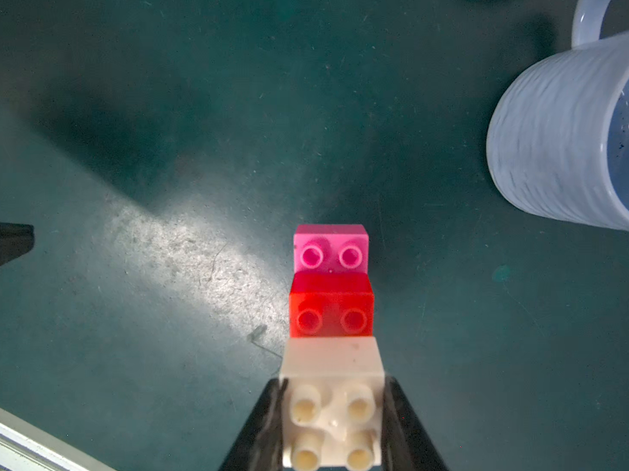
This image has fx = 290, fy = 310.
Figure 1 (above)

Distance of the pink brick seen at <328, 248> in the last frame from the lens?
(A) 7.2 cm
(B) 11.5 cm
(B) 11.5 cm

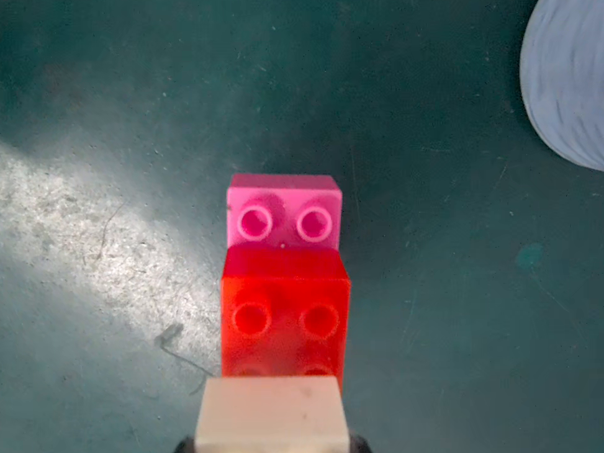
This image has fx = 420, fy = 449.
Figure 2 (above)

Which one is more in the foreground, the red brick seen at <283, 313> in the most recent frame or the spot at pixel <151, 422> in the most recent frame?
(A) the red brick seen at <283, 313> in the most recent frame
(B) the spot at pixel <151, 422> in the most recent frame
(A) the red brick seen at <283, 313> in the most recent frame

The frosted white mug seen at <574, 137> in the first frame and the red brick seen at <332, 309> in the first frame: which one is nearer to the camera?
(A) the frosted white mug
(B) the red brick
(B) the red brick

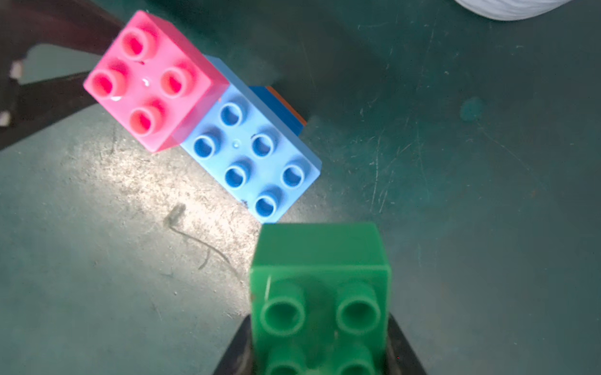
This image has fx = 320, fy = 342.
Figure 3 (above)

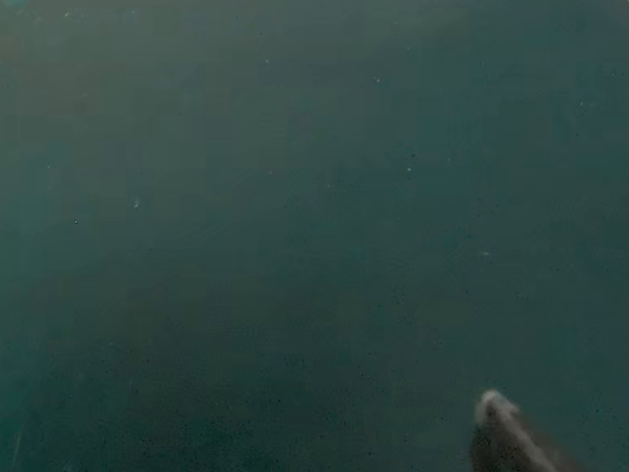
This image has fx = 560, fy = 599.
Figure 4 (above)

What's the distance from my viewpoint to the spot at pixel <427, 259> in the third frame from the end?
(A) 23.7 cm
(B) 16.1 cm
(A) 23.7 cm

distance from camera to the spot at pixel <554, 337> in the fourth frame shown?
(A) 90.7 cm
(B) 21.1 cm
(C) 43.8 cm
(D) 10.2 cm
(B) 21.1 cm

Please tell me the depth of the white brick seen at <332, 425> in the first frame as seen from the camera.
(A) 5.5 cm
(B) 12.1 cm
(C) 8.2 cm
(C) 8.2 cm

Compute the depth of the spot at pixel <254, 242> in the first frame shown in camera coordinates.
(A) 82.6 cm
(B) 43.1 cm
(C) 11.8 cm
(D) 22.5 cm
(D) 22.5 cm

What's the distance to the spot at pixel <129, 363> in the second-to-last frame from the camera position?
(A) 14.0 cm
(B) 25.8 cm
(B) 25.8 cm

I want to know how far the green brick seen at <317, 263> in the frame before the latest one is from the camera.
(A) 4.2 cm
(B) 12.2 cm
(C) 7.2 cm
(C) 7.2 cm

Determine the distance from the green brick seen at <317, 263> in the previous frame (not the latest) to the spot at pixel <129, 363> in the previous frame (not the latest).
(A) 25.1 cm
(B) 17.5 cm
(A) 25.1 cm

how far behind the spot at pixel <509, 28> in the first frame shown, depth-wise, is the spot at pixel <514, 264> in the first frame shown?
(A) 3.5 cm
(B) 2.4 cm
(A) 3.5 cm

